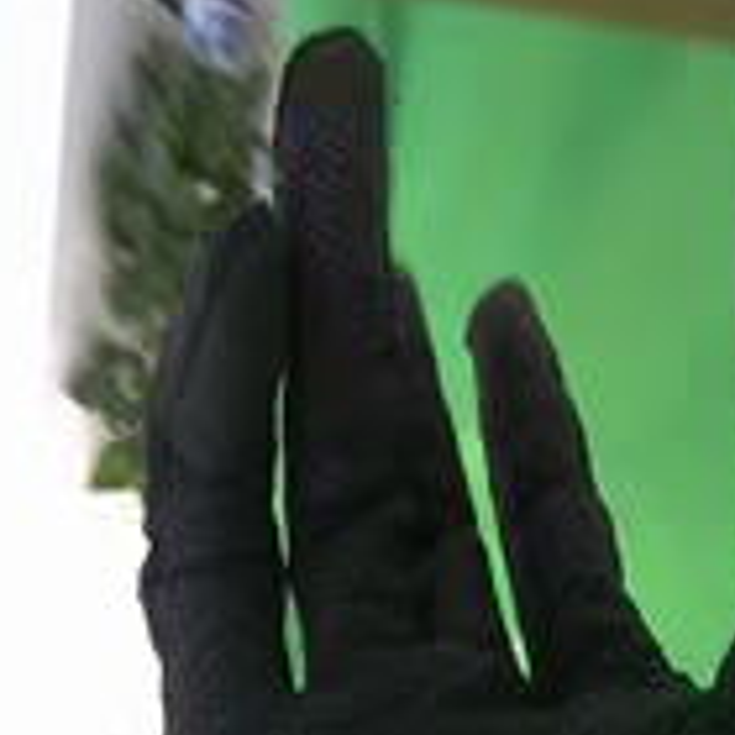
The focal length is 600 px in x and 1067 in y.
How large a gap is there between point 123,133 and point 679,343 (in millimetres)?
2673

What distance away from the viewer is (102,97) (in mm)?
2877

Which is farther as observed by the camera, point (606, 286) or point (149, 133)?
point (149, 133)

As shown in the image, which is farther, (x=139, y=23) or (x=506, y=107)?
(x=139, y=23)

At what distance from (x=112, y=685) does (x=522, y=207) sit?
2.957m

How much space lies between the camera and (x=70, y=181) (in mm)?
2802

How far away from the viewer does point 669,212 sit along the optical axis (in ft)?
3.294

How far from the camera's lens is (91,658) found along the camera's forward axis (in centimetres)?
317.6

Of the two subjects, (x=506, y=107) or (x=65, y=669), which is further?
(x=65, y=669)

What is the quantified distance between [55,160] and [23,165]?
4.52 inches

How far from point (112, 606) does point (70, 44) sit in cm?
156.8

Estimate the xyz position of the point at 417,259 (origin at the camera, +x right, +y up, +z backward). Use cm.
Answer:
(10.2, 12.0, -117.5)

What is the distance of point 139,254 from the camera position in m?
2.888

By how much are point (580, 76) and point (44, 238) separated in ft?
7.984

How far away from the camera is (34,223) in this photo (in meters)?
2.712

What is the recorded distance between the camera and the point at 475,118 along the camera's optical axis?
1127 mm

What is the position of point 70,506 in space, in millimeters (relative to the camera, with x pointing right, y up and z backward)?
(-1377, -367, -2973)

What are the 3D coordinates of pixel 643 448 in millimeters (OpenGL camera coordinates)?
(500, -84, -1024)

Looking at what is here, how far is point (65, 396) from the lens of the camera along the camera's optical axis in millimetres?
2886

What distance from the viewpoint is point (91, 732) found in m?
3.236

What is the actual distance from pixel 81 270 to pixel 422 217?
2.216 metres
